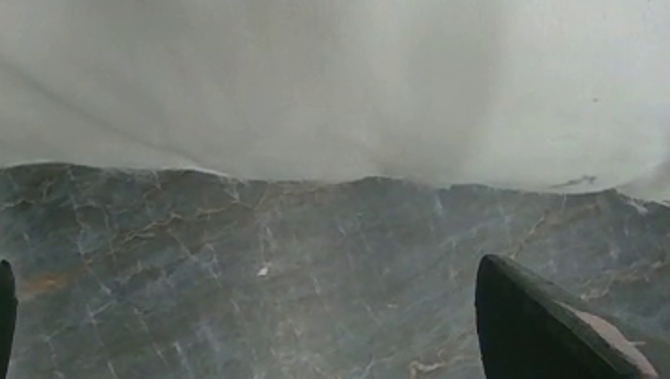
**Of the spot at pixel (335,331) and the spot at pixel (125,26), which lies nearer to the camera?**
the spot at pixel (125,26)

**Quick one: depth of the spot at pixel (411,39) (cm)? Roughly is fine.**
19 cm

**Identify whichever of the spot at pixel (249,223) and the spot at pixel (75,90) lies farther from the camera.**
the spot at pixel (249,223)

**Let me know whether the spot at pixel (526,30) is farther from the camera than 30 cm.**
no

